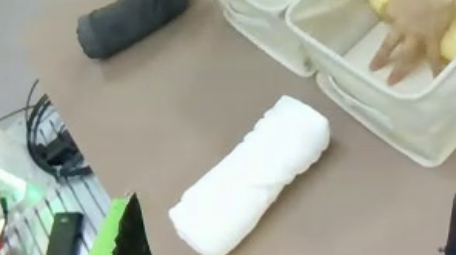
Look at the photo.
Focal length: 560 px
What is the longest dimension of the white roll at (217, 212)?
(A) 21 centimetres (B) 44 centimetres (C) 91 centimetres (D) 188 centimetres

A

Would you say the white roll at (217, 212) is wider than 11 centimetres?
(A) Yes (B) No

B

